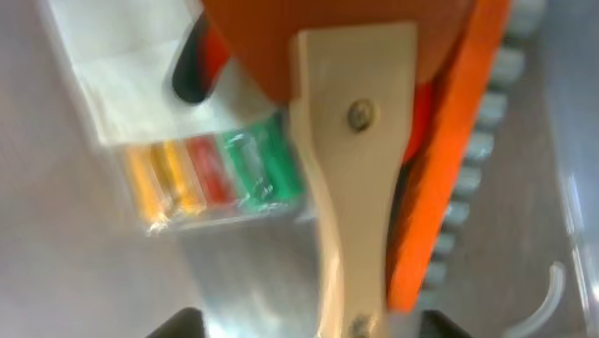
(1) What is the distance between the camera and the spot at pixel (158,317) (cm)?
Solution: 19.1 cm
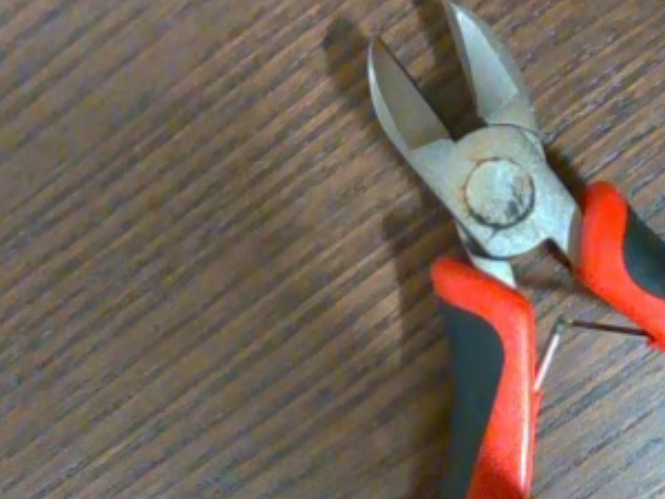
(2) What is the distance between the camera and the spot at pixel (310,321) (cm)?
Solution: 9.7 cm
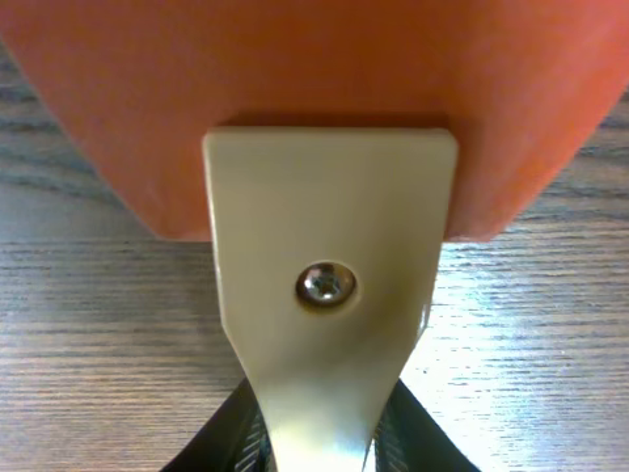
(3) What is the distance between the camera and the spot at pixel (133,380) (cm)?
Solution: 9.5 cm
